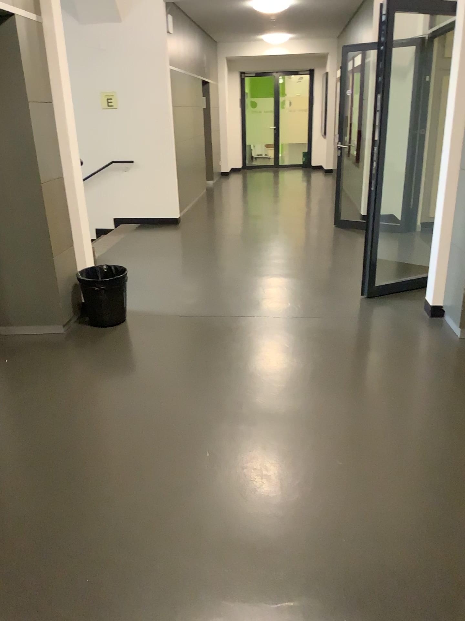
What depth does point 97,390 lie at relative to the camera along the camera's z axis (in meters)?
3.01

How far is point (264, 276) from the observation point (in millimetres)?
4941

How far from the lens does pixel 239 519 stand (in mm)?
2021

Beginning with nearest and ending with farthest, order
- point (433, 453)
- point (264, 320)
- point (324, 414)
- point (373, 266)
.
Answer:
point (433, 453) < point (324, 414) < point (264, 320) < point (373, 266)

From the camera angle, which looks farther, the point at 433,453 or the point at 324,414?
the point at 324,414

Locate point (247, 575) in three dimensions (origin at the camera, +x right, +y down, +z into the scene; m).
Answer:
(0.05, 0.93, 1.77)

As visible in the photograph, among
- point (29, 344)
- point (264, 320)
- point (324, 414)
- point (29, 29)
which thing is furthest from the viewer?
point (264, 320)

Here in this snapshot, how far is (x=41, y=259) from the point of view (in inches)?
142

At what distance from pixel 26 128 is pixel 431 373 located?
298 centimetres

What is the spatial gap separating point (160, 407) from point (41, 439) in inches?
24.4

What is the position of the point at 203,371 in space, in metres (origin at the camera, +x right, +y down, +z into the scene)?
(-0.17, 0.42, 3.21)

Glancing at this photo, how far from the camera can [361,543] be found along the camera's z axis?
6.19ft

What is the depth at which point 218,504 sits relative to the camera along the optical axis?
2.10 m

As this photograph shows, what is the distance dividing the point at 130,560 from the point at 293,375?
153cm

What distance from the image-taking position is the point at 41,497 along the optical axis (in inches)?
85.4

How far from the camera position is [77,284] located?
3779 millimetres

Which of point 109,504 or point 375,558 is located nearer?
point 375,558

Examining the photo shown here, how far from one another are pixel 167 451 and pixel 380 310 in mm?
2256

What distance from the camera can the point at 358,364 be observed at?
10.6 feet

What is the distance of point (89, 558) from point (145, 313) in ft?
8.04

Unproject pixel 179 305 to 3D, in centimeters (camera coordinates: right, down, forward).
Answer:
(-43, 2, 429)

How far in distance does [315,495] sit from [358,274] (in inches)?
121

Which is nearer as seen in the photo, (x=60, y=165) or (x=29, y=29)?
(x=29, y=29)
